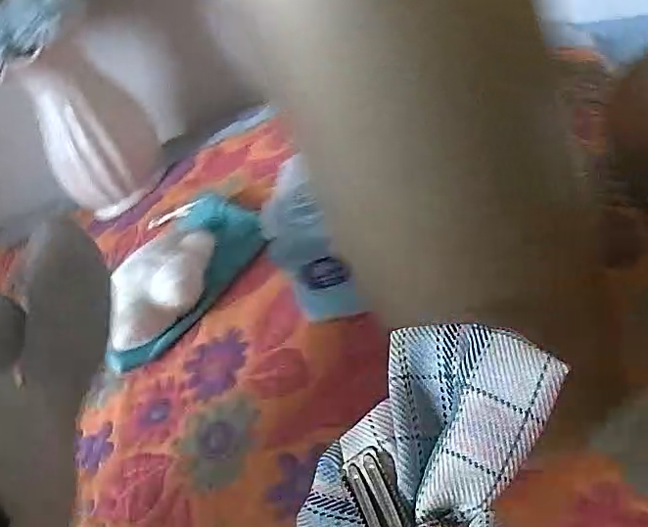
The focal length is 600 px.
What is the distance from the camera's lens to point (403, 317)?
0.559ft

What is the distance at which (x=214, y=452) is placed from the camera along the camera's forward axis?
0.253 meters

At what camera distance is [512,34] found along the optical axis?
0.402 ft

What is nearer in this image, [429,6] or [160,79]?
[429,6]

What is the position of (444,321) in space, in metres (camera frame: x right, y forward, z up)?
(0.033, 0.163, -0.016)

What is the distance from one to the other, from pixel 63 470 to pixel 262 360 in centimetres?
12.9

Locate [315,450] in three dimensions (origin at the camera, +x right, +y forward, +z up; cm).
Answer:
(-0.4, 23.0, -7.3)

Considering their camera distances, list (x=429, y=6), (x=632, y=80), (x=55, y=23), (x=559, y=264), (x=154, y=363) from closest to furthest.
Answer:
1. (x=429, y=6)
2. (x=559, y=264)
3. (x=632, y=80)
4. (x=154, y=363)
5. (x=55, y=23)

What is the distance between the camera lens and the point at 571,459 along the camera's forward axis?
0.182 metres

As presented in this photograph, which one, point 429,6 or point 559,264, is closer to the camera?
point 429,6

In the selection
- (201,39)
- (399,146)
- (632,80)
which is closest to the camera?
(399,146)

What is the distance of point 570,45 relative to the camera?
0.431m

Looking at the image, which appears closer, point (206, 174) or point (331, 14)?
point (331, 14)

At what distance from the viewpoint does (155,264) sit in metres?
0.342

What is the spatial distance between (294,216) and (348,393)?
0.079m

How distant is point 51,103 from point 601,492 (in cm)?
48.3

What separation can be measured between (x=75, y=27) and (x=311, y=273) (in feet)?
1.055

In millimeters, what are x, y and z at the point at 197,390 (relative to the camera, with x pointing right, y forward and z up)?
(-63, 288, -59)

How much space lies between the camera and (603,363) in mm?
185

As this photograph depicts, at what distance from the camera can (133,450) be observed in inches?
10.93

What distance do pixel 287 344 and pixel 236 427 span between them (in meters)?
0.047

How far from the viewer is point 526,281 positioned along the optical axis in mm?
155

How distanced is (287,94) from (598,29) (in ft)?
1.478
